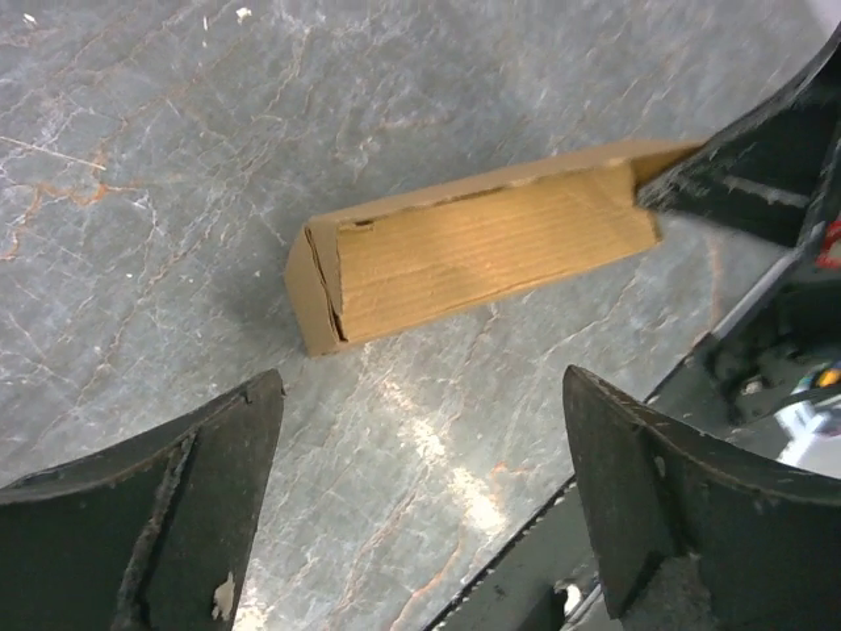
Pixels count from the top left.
### how much further does the gripper need to advance to be level with the box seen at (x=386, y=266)
Answer in cm. Roughly is fine. Answer in JSON.
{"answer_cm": 8}

### Should the hand be moved left or right to match up with the box? Answer in JSON.
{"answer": "left"}

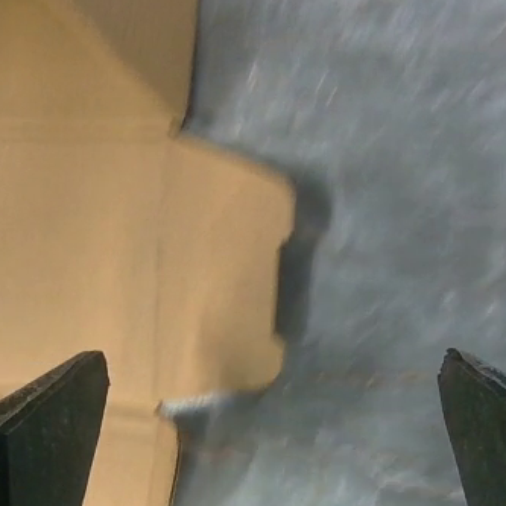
### how much further does the gripper need to advance to be level with the box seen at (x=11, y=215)
Answer in cm. Roughly is fine. Answer in JSON.
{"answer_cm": 7}

### Should the hand be moved left or right to match up with the box? Answer in JSON.
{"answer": "left"}

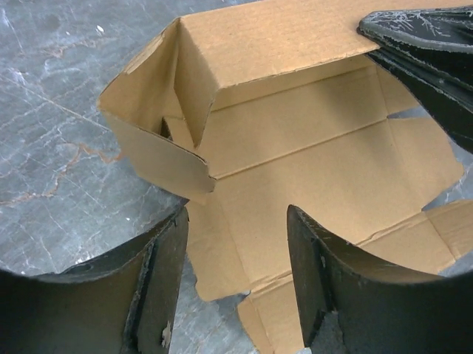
### how much further does the gripper need to advance to be level with the box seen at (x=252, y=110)
Answer in cm. Roughly is fine. Answer in JSON.
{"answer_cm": 11}

### Should the hand be moved left or right to match up with the box? Answer in JSON.
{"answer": "right"}

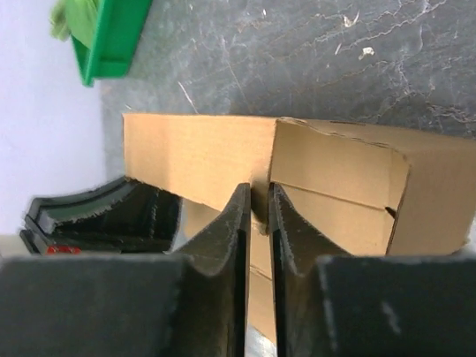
### Should the hand be moved left or right to match up with the box seen at (x=421, y=179)? Answer in JSON.
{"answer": "right"}

